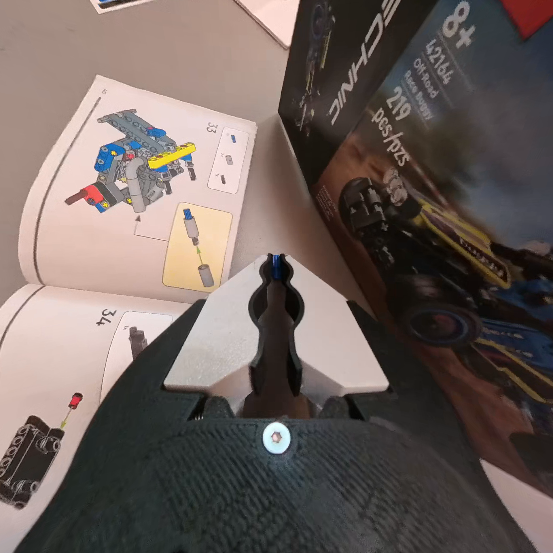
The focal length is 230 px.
The small blue pin near (276,268) is at a depth of 13 centimetres.
Looking at the grey table near (263,60) and the open booklet near (134,179), the camera sits closer to the open booklet.
As the crow flies, point (43,497) to the small blue pin near (276,268) is 15 centimetres.
